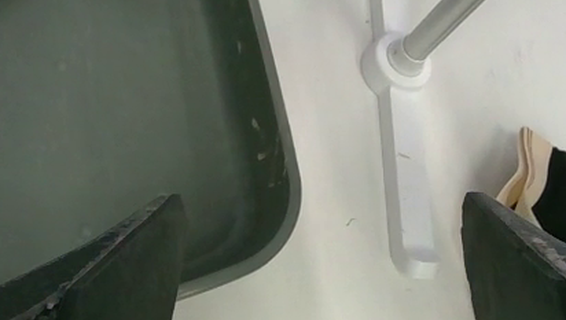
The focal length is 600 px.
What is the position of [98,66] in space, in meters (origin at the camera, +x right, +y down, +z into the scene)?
(-0.129, -0.066, 0.426)

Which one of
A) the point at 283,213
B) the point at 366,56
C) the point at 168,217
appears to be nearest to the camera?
the point at 168,217

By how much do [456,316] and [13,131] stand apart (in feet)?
1.140

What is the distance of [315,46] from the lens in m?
0.505

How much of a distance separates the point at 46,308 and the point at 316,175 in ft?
1.262

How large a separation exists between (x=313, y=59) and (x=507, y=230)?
40.2cm

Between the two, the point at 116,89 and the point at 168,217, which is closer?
the point at 168,217

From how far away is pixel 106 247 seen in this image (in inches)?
4.26

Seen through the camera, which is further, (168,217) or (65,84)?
(65,84)

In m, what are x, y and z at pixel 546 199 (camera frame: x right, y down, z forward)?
(0.228, 0.035, 0.497)

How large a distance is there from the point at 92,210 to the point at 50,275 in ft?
1.007

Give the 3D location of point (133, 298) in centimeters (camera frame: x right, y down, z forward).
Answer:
(-2.7, 2.5, 11.2)

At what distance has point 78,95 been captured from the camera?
41.4 centimetres

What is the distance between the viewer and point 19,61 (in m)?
0.407

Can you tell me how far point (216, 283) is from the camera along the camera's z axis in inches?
13.75

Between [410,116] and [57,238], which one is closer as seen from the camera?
[57,238]

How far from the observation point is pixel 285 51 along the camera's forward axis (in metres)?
0.493

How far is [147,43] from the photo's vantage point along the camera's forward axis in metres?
0.446

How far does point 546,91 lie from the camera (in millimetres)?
592

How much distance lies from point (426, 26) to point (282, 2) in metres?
0.130

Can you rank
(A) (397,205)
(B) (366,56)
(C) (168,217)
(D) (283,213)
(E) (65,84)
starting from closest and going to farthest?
(C) (168,217) < (D) (283,213) < (E) (65,84) < (A) (397,205) < (B) (366,56)

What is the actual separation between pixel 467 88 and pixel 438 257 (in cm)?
18.7

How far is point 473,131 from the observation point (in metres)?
0.536
